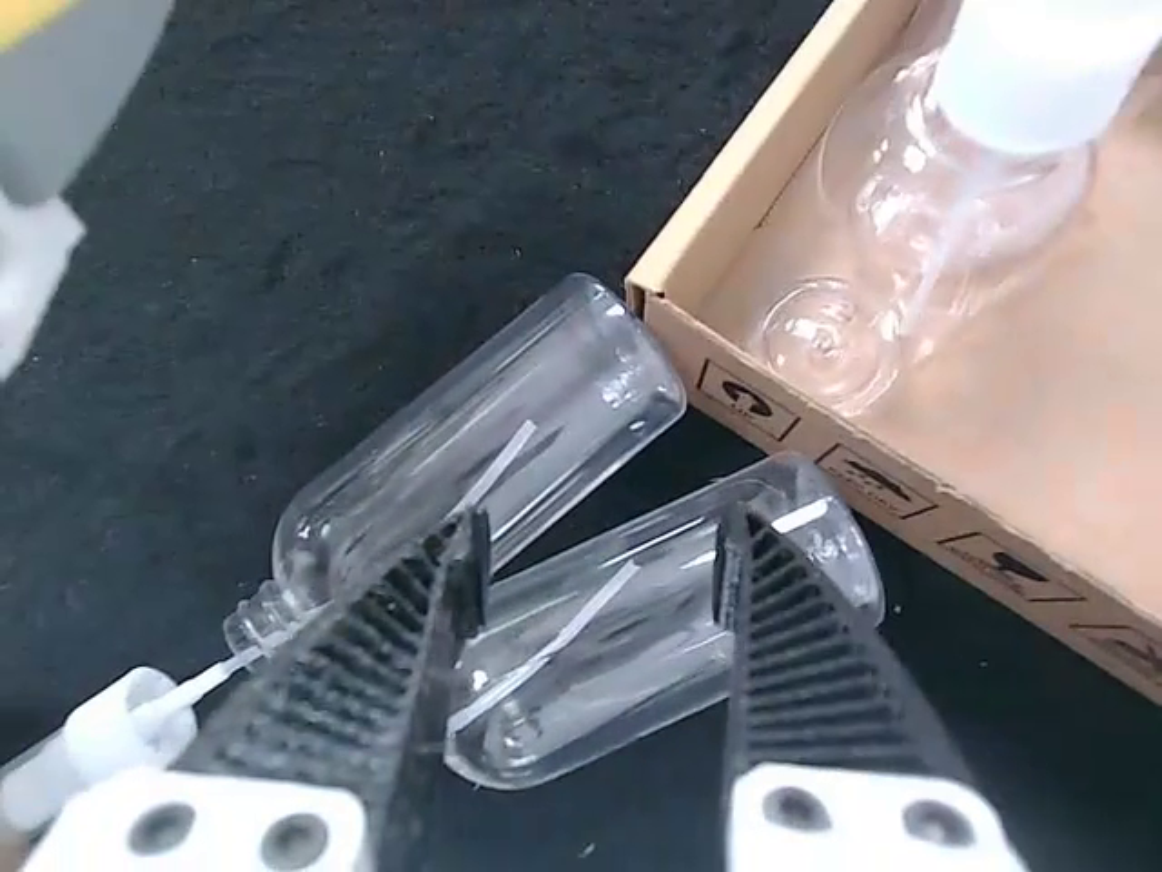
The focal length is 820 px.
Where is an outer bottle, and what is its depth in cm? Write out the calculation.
Pixel: (472, 444)
Edge pixels: (262, 640), (647, 330)
Size in pixels = √((647 − 262)² + (640 − 330)²) = 494 px
Real size ≈ 12.0 cm
Depth = focal length × real size ÷ size in pixels = 820 × 12.0 ÷ 494 = 19.9 cm
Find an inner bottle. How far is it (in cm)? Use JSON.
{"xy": [627, 627], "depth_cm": 19.0}
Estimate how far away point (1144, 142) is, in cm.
23.3
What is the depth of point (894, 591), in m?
0.208
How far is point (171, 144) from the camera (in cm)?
24.8
